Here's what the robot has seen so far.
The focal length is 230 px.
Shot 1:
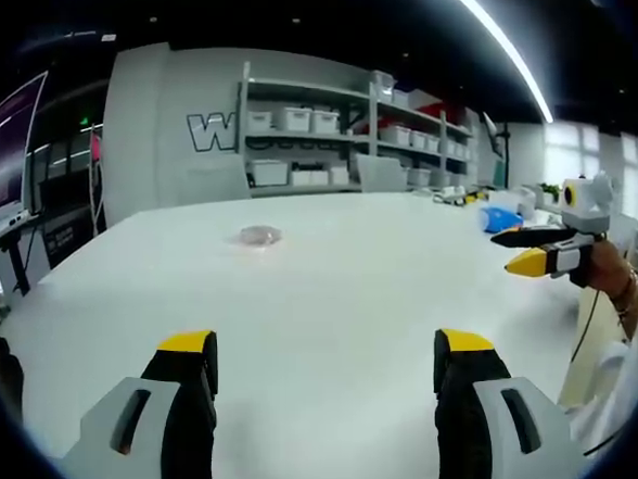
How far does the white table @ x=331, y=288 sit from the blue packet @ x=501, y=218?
55.1 centimeters
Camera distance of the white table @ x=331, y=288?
27.9 centimeters
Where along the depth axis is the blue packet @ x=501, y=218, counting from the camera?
49.0 centimeters
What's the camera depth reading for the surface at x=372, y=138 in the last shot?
251.2 centimeters
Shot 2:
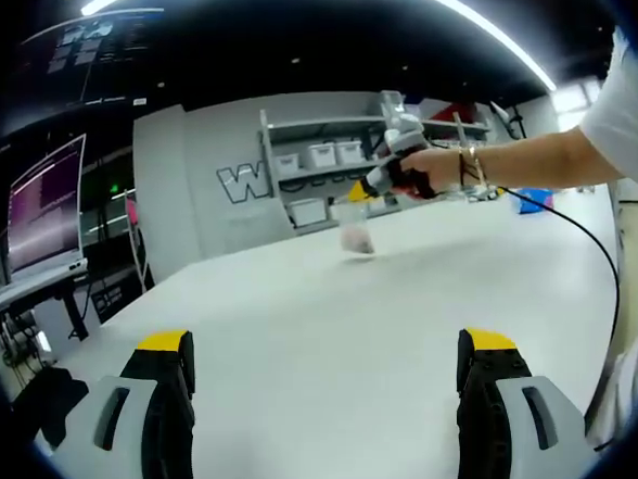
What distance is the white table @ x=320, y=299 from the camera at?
31.1 centimeters
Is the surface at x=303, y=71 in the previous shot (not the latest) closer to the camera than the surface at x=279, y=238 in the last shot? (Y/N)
N
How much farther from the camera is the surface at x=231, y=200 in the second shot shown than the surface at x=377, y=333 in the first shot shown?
252.5 centimeters
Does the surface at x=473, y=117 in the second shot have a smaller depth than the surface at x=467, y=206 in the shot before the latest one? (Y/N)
N
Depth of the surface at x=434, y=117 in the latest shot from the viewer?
357.8 centimeters
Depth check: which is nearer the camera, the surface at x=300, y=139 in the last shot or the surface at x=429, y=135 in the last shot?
the surface at x=300, y=139 in the last shot
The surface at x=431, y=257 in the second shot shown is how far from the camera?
36.7 centimeters
